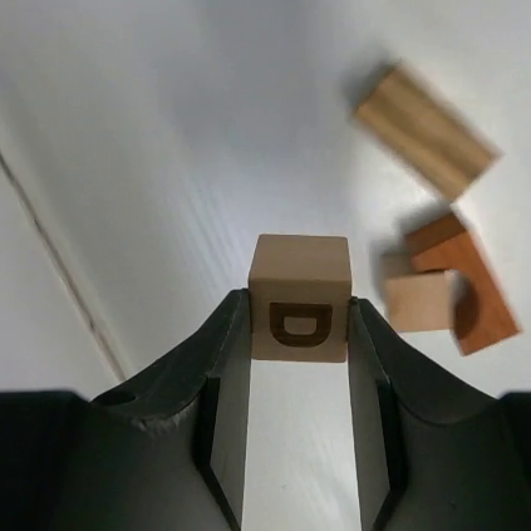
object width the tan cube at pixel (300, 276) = 2.8 centimeters
